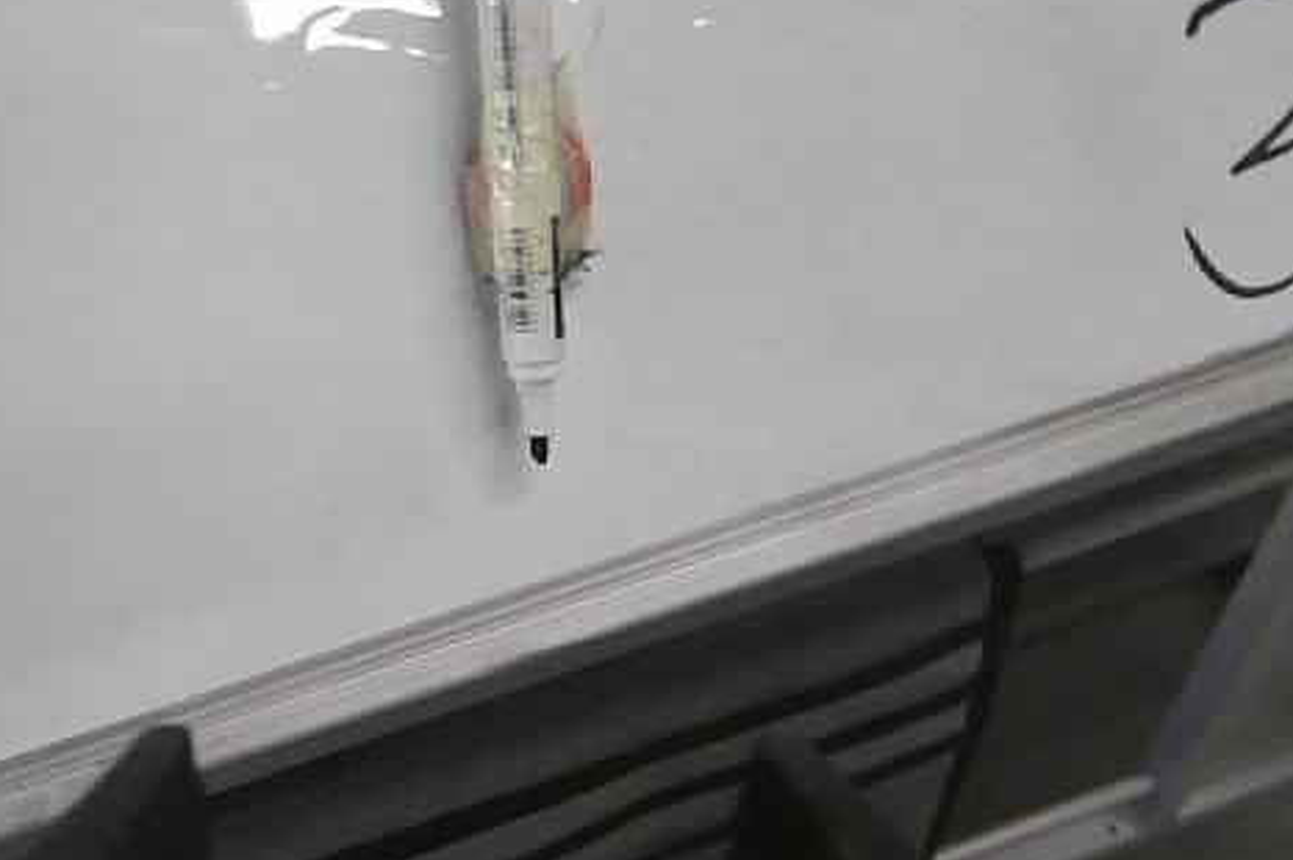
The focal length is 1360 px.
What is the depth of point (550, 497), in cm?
34.0
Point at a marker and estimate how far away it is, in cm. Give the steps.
Position in the image: (517, 126)
Opposite edges: (481, 147), (556, 142)
Apparent size = √((556 - 481)² + (147 - 142)²) = 75 px
Actual size ≈ 1.6 cm
Distance from the camera = focal length × actual size / apparent size = 1360 × 1.6 / 75 = 29.0 cm
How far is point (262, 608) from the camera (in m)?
0.332
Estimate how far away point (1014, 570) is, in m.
0.473
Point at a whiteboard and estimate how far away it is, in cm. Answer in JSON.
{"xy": [43, 375], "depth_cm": 30.7}
